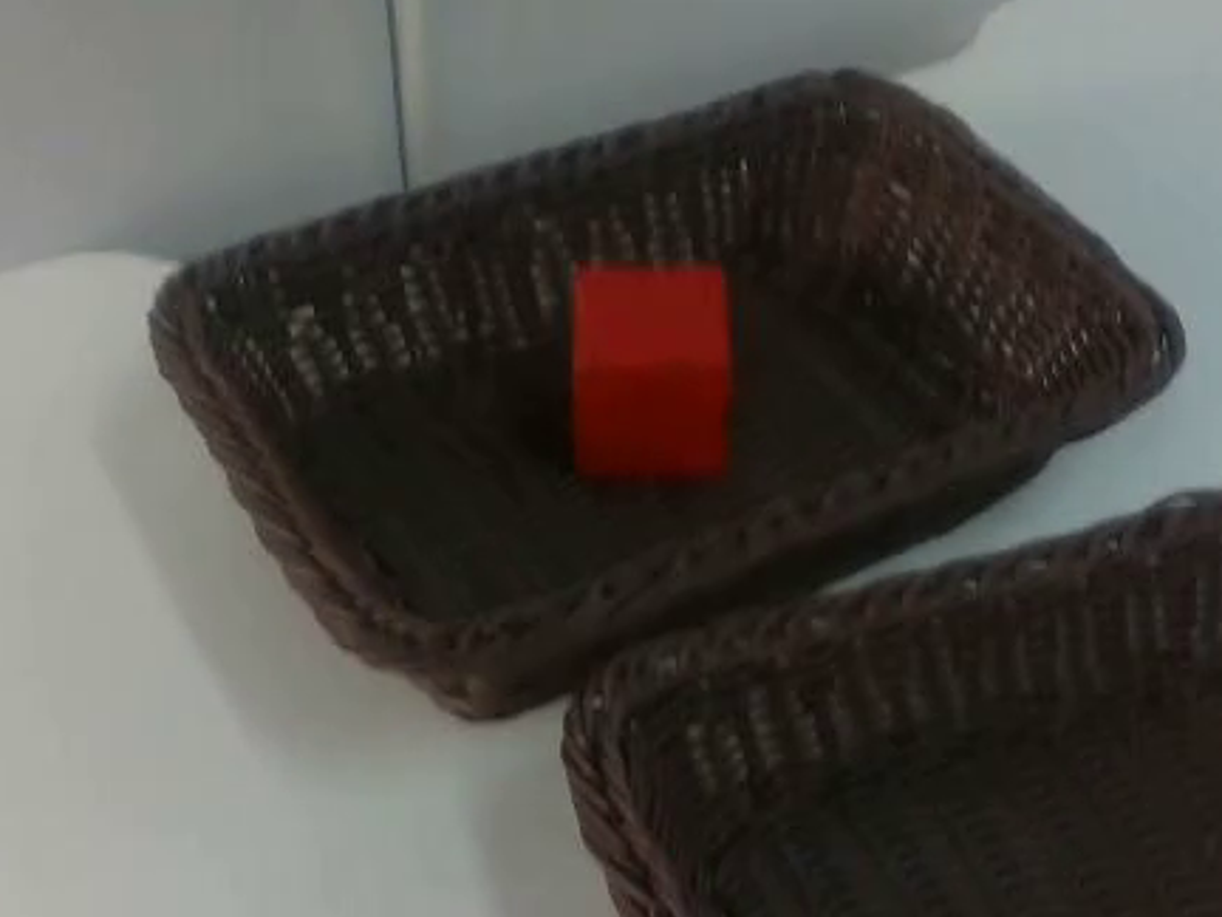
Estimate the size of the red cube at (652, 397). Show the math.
Actual span ~ 6.5 cm
Edge pixels: (652, 270), (652, 476)
Span in the image = 476 - 270 = 206 px
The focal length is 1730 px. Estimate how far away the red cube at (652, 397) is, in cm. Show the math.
Depth = focal length * actual span / span in the image = 1730 * 6.5 / 206 = 54.6 cm
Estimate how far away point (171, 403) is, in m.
0.61
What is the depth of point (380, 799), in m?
0.51
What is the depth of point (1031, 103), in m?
0.75
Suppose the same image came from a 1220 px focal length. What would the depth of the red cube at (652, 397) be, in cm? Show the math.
Depth = focal length * actual span / span in the image = 1220 * 6.5 / 206 = 38.5 cm
